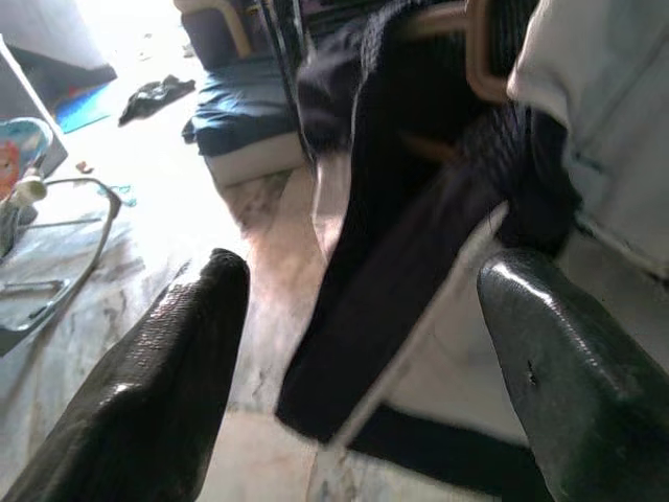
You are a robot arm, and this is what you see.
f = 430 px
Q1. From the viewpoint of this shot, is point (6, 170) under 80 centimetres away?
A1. nope

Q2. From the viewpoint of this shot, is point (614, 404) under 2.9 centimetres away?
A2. nope

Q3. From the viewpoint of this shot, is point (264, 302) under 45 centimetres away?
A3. nope

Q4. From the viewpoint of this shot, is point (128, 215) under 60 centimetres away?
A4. nope

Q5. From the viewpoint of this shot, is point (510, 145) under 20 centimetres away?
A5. yep

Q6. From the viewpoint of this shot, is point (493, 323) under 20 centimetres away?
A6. yep

